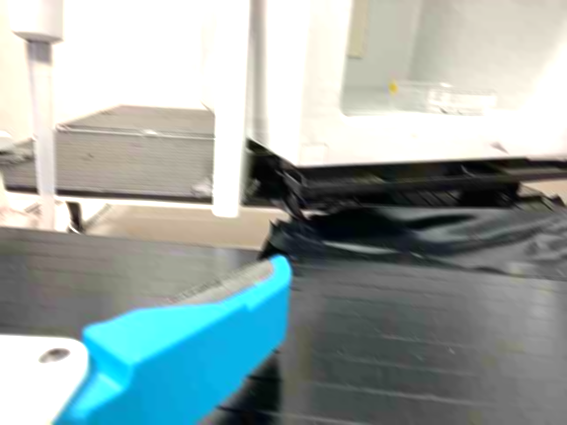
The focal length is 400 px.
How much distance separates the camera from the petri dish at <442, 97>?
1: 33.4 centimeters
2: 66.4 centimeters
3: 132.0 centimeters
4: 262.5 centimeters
1
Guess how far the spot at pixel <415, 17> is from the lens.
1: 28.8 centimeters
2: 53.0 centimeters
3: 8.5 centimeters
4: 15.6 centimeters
2
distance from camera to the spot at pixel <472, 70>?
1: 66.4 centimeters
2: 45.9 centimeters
2
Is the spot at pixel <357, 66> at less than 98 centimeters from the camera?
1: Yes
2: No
1
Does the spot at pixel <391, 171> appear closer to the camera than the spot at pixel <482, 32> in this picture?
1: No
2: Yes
2
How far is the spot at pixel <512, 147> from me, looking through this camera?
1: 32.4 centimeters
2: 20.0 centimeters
1
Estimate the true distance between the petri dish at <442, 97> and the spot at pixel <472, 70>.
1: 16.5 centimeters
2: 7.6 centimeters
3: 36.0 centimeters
1
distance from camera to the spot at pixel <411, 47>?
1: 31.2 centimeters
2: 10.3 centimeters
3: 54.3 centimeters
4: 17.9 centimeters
3
